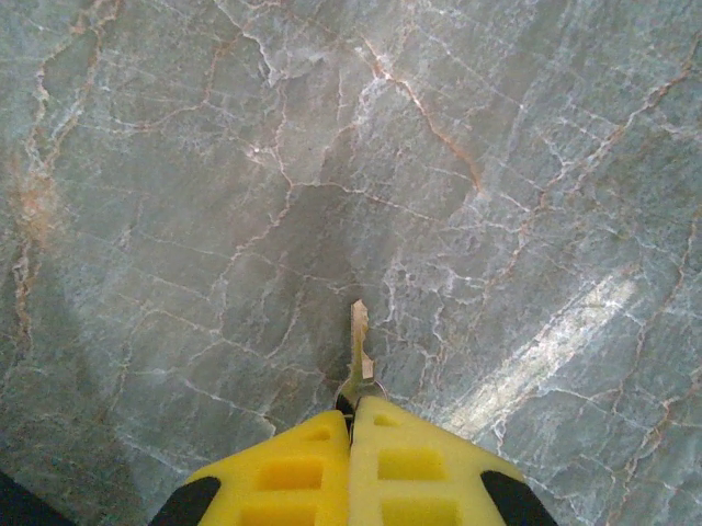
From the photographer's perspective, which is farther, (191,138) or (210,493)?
(191,138)

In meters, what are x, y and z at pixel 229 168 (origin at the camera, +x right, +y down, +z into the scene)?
(-0.026, -0.022, 0.098)

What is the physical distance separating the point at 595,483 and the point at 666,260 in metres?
0.061

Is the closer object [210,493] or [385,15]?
[210,493]

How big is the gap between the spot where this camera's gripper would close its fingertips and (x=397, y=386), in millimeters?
18

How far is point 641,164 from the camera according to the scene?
101 mm

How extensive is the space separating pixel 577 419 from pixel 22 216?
0.470ft

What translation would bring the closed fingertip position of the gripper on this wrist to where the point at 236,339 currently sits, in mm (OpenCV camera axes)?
(-27, -17, 10)

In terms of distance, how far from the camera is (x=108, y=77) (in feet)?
0.310

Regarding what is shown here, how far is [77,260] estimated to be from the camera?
0.100 metres

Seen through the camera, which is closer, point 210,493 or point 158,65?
point 210,493

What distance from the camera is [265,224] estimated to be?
0.329 ft

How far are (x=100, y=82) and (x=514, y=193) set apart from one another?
9.7 cm

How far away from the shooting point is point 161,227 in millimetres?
99

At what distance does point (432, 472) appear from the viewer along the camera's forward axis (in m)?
0.071

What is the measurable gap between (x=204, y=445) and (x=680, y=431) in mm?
122

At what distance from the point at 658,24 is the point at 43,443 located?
0.578ft

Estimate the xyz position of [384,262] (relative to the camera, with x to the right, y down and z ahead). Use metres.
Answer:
(0.009, 0.000, 0.102)

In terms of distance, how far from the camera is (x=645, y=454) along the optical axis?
0.366 ft

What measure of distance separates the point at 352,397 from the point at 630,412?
0.235ft

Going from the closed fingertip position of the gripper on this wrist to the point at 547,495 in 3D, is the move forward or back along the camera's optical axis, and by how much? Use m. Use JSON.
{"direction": "forward", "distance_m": 0.019}

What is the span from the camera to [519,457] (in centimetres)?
11.1

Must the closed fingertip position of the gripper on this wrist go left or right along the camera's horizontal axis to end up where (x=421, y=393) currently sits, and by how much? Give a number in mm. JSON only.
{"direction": "right", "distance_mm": 18}

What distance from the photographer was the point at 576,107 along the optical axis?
0.324 ft

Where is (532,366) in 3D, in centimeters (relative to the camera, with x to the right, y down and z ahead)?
(4.7, 2.6, 10.7)
